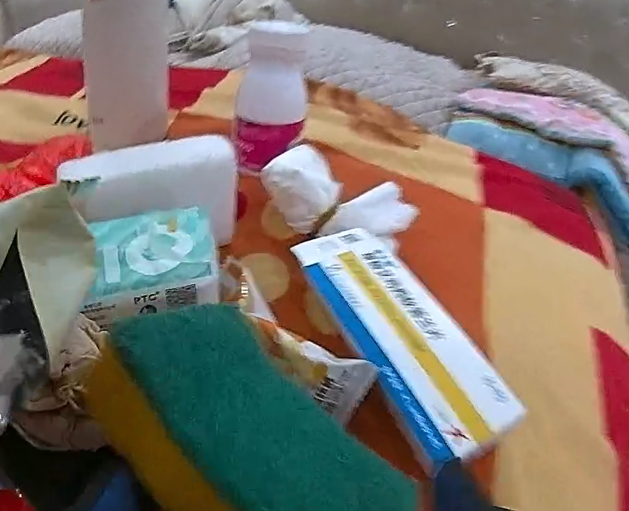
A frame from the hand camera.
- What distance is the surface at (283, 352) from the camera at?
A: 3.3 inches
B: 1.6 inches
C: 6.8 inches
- C
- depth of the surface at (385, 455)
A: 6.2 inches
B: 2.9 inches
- A
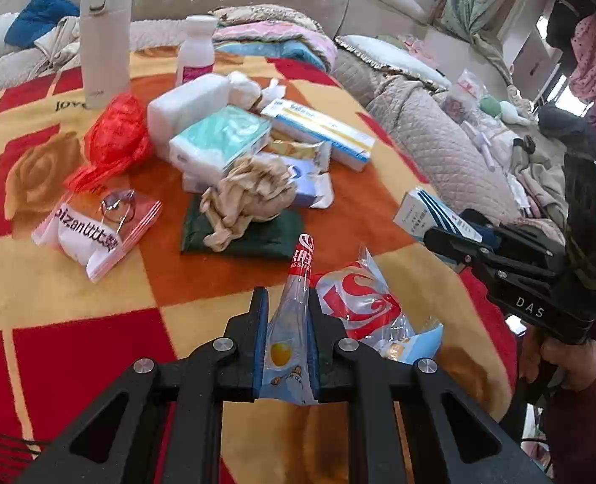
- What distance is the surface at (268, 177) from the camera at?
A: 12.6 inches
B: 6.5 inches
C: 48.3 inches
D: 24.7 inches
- B
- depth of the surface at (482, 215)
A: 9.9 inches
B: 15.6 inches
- B
